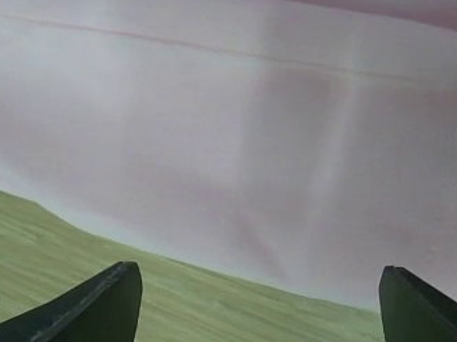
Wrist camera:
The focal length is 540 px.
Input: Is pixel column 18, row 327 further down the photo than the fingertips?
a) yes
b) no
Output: a
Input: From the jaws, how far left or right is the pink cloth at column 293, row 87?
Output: 1.3 centimetres right
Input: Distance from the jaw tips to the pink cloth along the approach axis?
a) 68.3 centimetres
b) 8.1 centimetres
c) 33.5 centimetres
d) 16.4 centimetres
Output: b
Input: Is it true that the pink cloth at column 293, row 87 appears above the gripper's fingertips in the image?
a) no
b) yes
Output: b
